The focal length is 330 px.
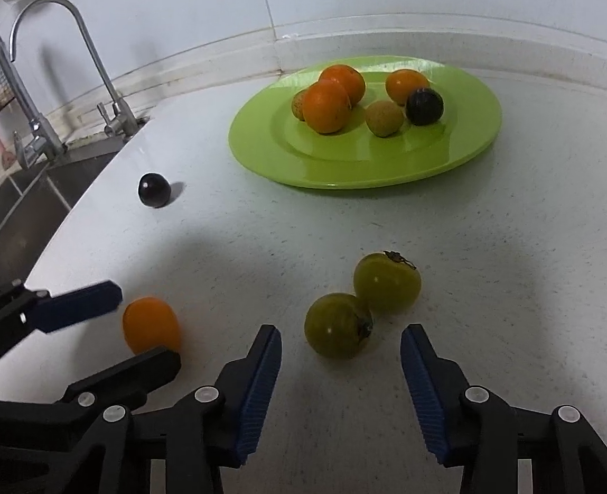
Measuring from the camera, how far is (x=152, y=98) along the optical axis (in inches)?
17.68

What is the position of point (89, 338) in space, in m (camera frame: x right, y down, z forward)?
(-0.145, 0.060, 0.178)

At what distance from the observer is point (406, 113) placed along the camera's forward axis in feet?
0.737

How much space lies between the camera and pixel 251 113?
27.2cm

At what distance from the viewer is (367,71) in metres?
0.294

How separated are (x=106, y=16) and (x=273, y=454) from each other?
0.591 m

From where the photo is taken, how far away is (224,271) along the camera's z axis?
0.185m

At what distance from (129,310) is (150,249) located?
7.7cm

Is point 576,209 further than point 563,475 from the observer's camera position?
Yes

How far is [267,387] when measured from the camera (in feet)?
0.310

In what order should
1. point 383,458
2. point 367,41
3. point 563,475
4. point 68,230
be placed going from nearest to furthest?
point 563,475, point 383,458, point 68,230, point 367,41

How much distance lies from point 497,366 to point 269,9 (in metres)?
0.419

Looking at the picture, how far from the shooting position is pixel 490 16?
249mm

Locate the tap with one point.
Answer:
(94, 51)

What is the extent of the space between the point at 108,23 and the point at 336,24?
1.218ft

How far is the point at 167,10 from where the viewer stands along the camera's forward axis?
0.338 meters

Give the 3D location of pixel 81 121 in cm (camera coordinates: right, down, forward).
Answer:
(-46.8, -25.3, 52.4)

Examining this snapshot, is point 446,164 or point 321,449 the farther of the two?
point 446,164
